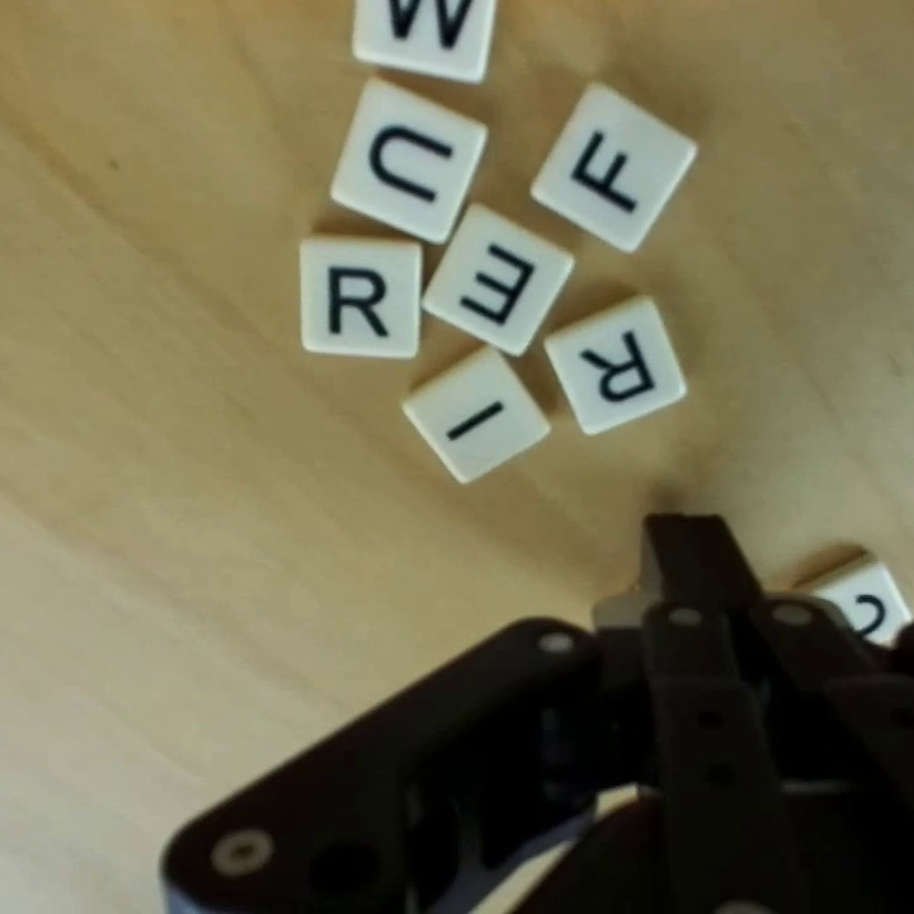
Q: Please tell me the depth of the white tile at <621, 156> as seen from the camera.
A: About 138 millimetres.
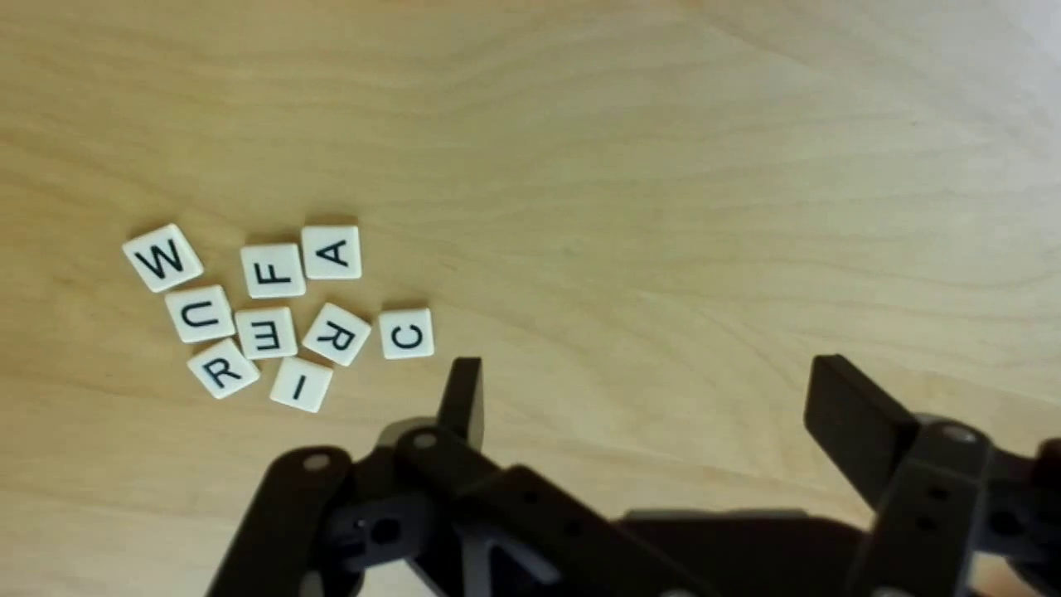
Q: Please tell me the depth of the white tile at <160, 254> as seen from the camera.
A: About 204 millimetres.
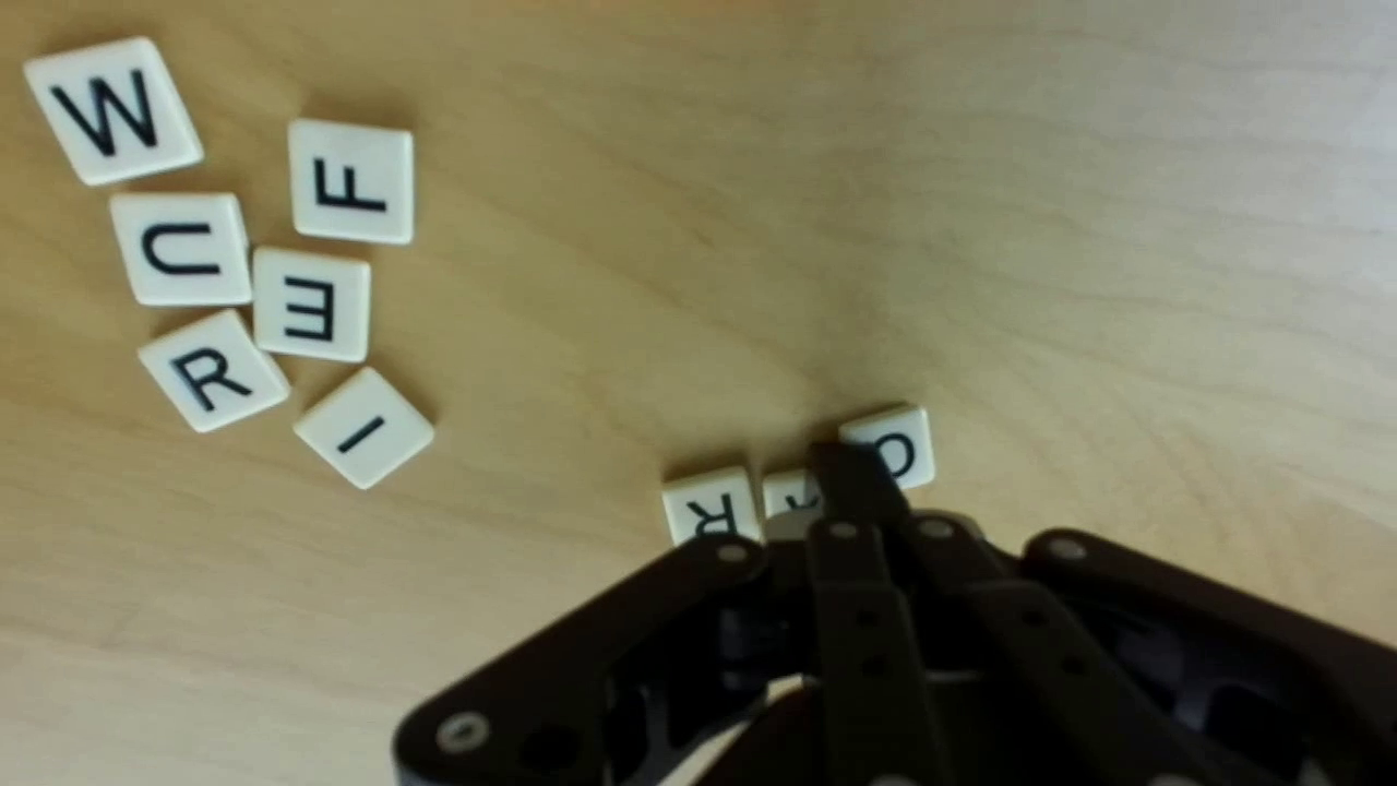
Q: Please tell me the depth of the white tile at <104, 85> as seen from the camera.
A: About 122 millimetres.
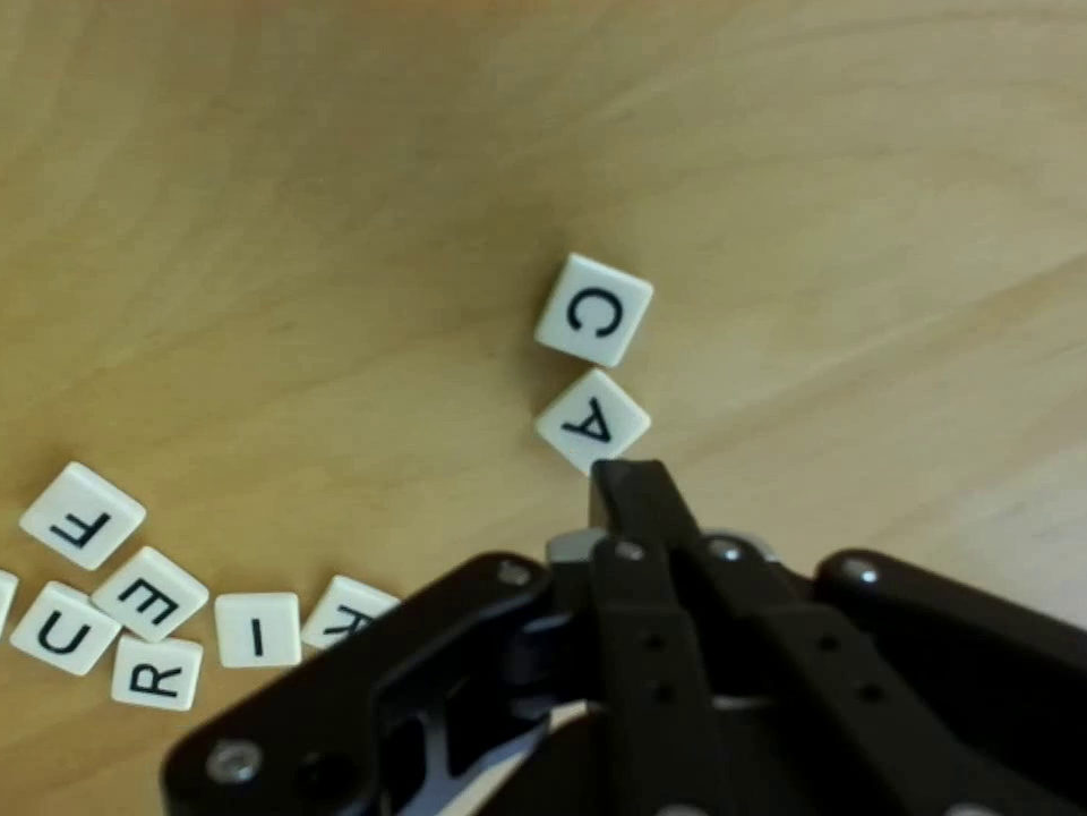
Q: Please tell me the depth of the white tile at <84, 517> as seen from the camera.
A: About 174 millimetres.
